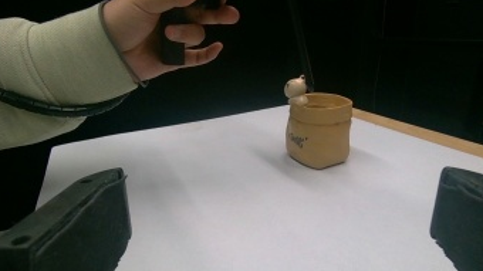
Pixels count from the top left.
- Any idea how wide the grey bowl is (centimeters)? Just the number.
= Grey bowl not found.
